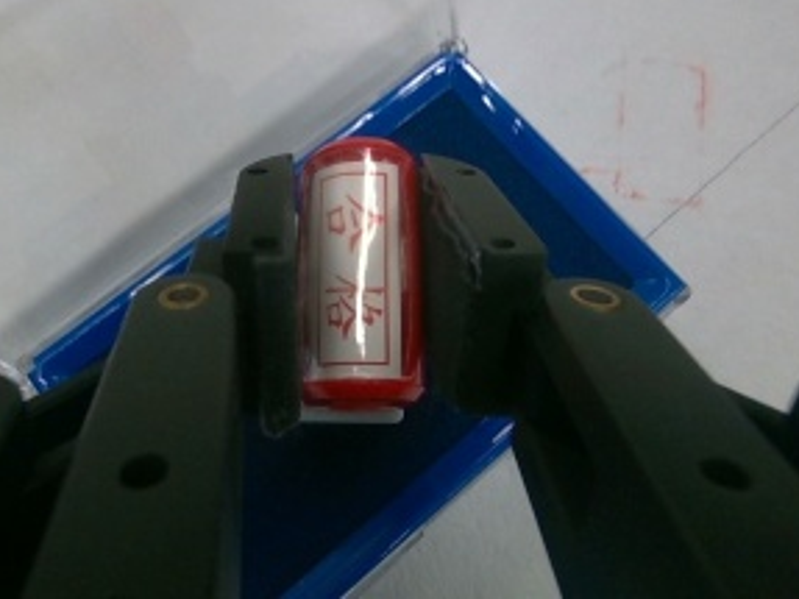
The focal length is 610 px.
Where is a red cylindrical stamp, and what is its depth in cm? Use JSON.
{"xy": [357, 229], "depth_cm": 10.4}
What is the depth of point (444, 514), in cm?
14.4
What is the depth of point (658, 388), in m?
0.064
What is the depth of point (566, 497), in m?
0.071
